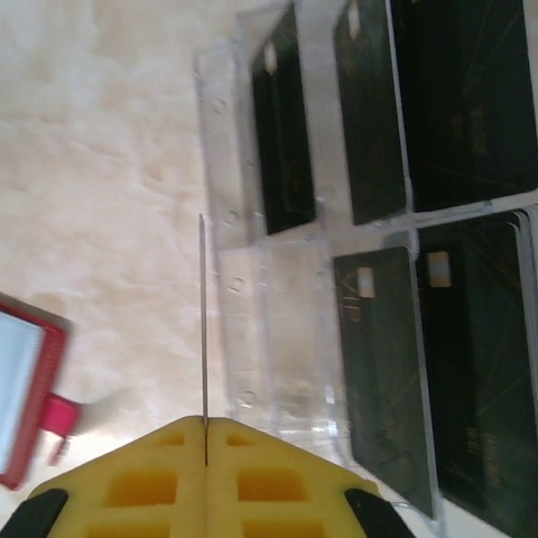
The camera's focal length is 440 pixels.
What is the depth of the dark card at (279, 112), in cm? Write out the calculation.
Actual span ≈ 8.3 cm
Edges: (271, 34), (291, 226)
Span in pixels = √((291 − 271)² + (226 − 34)²) = 193 px
Distance from the camera = focal length × actual span ÷ span in pixels = 440 × 8.3 ÷ 193 = 18.9 cm
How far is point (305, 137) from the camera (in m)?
0.174
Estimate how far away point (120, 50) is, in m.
0.254
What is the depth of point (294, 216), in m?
0.190
